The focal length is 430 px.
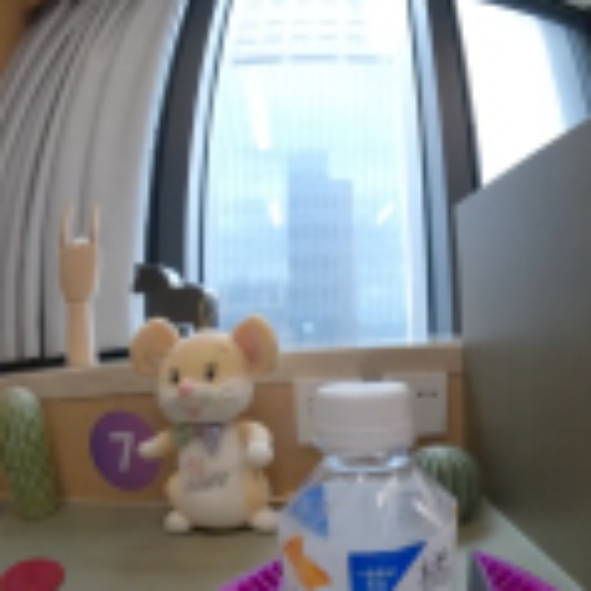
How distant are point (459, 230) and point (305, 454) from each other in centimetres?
37.1

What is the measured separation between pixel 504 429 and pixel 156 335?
43.3 cm

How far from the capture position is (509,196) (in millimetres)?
407

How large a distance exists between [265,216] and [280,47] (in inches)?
24.29

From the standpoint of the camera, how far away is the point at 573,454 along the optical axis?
0.293 m

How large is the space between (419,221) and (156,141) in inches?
31.55

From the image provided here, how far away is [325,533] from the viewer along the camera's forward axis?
0.370 feet

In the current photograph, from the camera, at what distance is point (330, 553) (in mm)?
110

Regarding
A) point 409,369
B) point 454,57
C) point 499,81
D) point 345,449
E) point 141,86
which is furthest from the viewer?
point 499,81

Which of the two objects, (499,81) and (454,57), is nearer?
(454,57)

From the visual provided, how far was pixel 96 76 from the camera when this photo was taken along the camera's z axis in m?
0.970

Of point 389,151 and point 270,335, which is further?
point 389,151

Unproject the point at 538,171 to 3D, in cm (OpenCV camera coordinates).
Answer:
(21.2, -12.5, 34.2)

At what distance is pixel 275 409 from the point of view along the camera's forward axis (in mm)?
564

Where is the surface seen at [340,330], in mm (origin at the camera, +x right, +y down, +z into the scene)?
(126, 97, 1230)

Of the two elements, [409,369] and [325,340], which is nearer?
[409,369]

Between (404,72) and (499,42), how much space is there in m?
0.391

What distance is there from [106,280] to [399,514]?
943mm

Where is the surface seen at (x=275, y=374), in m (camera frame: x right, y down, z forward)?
(-0.027, 0.103, 0.567)

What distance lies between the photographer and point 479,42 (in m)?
1.243

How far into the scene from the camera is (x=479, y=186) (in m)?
1.121

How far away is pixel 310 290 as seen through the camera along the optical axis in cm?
123.1

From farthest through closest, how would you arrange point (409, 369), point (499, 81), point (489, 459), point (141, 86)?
1. point (499, 81)
2. point (141, 86)
3. point (409, 369)
4. point (489, 459)
